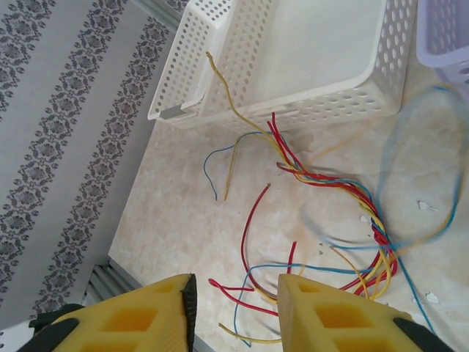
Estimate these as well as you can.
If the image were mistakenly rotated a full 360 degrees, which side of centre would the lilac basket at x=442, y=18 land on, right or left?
right
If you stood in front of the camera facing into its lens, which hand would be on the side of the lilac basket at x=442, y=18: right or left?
left
